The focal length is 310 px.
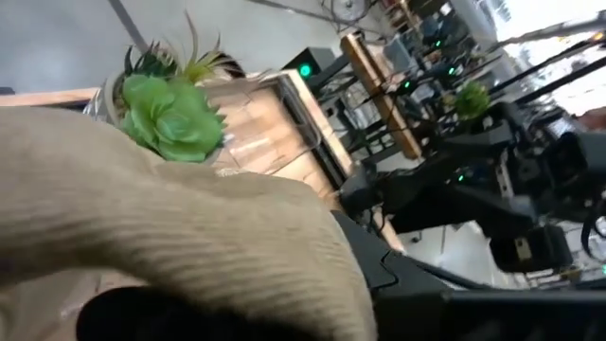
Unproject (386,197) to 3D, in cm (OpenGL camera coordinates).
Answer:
(20.1, -5.9, -75.4)

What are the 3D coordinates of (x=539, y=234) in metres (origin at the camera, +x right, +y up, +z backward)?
(0.227, -0.059, -0.294)

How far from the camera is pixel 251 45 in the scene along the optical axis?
2555mm

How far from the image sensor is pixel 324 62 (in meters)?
2.227

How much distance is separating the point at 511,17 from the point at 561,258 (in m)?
5.102

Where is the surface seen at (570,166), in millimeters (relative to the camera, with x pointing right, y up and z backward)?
(255, 7, -291)

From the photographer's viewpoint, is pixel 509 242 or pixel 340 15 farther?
pixel 340 15

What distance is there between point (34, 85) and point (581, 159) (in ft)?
5.129

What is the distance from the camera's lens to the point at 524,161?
0.330 metres

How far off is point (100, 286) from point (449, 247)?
370.3 centimetres

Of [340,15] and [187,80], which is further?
[340,15]

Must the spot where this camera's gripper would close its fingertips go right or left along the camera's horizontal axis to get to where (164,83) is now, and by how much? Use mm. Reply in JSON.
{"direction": "left", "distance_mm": 144}

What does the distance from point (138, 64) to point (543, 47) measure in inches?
190.24

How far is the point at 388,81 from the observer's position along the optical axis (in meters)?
1.932

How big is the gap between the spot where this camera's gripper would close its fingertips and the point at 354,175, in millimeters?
719

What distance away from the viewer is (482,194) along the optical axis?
320mm

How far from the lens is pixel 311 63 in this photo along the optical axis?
2189mm

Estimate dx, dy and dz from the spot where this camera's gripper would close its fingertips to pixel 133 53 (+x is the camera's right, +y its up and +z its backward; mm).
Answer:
(-177, 135, -186)

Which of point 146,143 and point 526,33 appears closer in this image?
point 146,143

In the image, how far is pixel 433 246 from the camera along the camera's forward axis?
3337 mm

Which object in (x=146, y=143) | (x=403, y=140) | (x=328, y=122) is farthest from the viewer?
(x=403, y=140)

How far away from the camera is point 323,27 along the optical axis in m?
4.236

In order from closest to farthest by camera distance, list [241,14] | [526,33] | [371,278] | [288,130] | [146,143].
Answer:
[371,278], [146,143], [288,130], [241,14], [526,33]

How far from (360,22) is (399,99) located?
3.441 m

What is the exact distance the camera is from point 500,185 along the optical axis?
332 millimetres

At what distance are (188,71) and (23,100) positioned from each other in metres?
0.193

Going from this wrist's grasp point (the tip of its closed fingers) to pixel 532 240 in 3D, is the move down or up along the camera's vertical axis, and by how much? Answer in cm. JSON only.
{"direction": "down", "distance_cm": 4.6}
